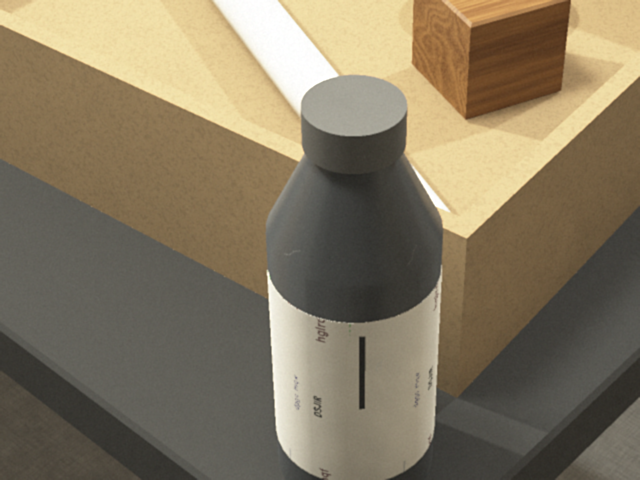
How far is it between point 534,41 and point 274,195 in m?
0.170

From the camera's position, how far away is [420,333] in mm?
433

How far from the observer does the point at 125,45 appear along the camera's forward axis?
0.690 meters

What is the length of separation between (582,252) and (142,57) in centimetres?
24.1

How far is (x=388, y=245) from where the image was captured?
1.337 ft

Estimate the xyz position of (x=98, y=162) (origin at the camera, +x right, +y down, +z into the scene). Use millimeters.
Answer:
(-90, -31, 580)

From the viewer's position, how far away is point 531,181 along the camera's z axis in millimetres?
490

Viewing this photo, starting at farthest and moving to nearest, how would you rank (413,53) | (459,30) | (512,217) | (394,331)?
(413,53) > (459,30) > (512,217) > (394,331)

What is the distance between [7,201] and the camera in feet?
1.984

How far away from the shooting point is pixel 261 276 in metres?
0.550

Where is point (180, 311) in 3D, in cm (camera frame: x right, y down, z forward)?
(-5.4, 2.8, 55.1)

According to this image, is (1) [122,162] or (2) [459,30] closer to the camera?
(1) [122,162]

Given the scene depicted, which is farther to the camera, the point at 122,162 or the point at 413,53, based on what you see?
the point at 413,53

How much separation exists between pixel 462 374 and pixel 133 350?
0.123m

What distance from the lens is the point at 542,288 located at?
54.0cm

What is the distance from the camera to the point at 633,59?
21.38 inches

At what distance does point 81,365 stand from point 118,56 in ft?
0.669

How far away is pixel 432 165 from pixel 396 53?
89 millimetres

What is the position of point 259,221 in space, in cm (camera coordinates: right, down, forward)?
(-2.2, -0.7, 53.2)

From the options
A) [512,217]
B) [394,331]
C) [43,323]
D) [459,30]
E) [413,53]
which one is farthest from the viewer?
[413,53]

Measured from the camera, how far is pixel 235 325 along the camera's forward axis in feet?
1.786

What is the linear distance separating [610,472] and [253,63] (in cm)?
96.1

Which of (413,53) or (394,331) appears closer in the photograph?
(394,331)
